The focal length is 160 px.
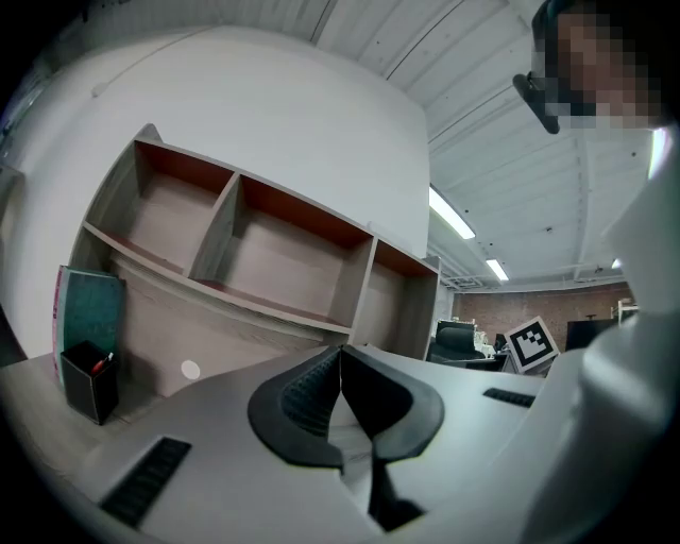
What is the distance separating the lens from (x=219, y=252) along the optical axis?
11.65 inches

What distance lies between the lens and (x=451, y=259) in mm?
3193

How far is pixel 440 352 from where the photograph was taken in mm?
1116

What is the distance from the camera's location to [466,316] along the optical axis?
4115 millimetres

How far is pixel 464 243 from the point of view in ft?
8.160

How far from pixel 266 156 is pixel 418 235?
60.4 centimetres

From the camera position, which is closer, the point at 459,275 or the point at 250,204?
the point at 250,204

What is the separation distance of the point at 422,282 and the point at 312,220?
1.252ft

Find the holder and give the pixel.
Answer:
[88, 380]

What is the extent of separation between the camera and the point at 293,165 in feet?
1.354

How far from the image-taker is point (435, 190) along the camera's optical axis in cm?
139.1

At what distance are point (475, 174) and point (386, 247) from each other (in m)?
2.101

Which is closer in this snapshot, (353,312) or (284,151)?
(353,312)

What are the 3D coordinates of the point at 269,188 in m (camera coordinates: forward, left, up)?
(0.268, 0.130, 0.153)

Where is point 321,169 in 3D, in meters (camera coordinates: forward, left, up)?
(0.449, 0.053, 0.313)

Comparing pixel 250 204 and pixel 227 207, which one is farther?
pixel 250 204

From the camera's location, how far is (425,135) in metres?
0.811

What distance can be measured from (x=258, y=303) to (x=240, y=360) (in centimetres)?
19.7
